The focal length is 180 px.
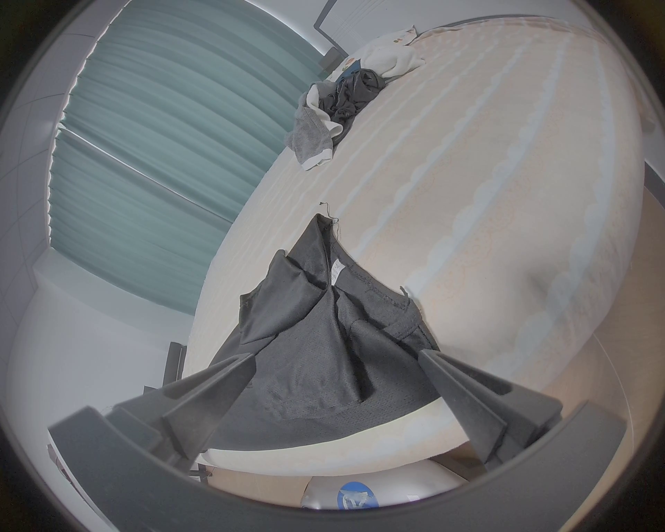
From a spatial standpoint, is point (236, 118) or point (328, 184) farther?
point (236, 118)

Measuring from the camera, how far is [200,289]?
1.959m

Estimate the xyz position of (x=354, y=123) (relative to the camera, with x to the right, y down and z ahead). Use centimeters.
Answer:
(5.2, -33.1, 35.0)

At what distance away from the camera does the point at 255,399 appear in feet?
0.603

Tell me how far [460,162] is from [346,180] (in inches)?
6.46

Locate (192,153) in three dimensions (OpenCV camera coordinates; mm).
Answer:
(-1171, -947, 1112)

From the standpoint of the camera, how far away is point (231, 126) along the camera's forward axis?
43.57 inches

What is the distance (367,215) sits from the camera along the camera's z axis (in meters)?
0.191

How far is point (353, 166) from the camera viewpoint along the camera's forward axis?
0.260m

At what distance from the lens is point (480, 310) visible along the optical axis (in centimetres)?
8.4

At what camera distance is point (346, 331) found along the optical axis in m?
0.139

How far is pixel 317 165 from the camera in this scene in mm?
376

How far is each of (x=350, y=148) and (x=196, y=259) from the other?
2.108 m

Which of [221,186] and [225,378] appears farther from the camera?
[221,186]

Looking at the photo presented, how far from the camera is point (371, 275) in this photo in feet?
0.511

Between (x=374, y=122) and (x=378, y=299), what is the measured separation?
0.331 meters

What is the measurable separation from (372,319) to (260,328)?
0.562 ft

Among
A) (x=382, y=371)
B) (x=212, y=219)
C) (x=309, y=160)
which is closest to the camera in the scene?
(x=382, y=371)

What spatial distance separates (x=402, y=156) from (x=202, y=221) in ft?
6.292

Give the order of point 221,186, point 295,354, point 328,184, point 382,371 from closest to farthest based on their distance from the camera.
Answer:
point 382,371 < point 295,354 < point 328,184 < point 221,186

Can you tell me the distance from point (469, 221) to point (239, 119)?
1.736 m

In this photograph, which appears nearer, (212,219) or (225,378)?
(225,378)

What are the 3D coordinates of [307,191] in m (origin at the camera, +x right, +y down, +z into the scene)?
(-0.050, -0.152, 0.349)
